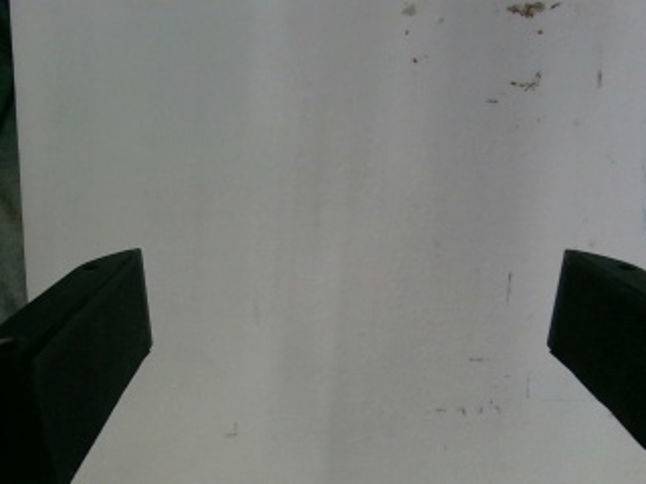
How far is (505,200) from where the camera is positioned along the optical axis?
0.213m

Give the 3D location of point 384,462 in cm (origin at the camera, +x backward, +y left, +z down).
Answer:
(-22.6, -3.1, 11.3)

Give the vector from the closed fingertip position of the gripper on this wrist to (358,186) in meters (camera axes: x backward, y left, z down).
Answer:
(-0.097, -0.012, -0.033)

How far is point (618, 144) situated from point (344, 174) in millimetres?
132

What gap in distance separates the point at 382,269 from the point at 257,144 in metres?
0.085

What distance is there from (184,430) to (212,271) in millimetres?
84

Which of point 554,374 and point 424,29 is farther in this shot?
point 554,374

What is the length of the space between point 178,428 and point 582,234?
22.2 cm

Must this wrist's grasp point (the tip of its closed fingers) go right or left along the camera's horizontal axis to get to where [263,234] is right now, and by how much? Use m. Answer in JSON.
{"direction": "left", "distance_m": 0.034}

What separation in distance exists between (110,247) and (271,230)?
79 mm

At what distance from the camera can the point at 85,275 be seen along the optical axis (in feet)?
0.266

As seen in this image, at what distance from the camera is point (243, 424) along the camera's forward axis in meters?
0.220

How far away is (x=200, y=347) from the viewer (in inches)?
8.48

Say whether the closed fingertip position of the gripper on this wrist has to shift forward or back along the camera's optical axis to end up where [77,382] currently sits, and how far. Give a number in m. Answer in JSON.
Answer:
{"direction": "back", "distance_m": 0.045}

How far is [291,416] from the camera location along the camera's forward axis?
0.221 metres

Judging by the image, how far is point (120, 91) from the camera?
0.200 meters

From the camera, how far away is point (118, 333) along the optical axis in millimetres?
80

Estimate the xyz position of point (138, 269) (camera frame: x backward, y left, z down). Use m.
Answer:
(-0.089, 0.038, 0.006)

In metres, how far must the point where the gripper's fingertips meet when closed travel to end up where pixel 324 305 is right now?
0.106

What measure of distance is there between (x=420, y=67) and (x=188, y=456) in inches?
8.78

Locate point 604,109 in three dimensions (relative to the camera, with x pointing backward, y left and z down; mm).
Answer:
(-210, -133, -63)

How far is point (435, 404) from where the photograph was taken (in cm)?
22.3

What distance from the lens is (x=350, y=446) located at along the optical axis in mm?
224
